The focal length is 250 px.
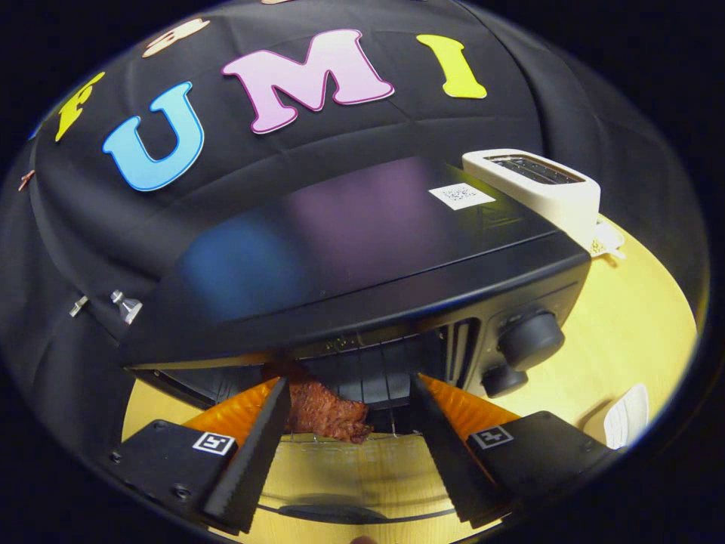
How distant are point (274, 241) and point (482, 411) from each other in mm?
169

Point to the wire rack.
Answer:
(375, 378)

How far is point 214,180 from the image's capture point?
488 millimetres

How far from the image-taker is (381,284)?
9.6cm

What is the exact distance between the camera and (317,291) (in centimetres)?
10.4

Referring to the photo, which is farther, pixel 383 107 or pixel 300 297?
pixel 383 107

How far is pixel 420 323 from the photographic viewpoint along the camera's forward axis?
0.082 meters

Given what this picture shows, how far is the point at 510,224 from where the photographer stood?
104 mm

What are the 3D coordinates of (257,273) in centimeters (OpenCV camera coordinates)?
(-6.0, 0.0, 13.4)

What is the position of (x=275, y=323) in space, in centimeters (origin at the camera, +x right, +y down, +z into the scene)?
(-3.6, 2.4, 9.6)

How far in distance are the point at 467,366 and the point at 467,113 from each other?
2.266ft

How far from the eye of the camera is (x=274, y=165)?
1.655ft

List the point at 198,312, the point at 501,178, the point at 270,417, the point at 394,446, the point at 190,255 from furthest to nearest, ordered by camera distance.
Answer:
1. the point at 501,178
2. the point at 190,255
3. the point at 394,446
4. the point at 198,312
5. the point at 270,417

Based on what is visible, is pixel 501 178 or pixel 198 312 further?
pixel 501 178

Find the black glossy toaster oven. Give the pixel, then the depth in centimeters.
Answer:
[368,257], 11.3 centimeters

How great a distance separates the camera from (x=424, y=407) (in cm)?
10.4

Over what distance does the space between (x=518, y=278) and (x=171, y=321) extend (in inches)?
7.49

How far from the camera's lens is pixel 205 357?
0.091 metres

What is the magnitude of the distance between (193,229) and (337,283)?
2.089ft
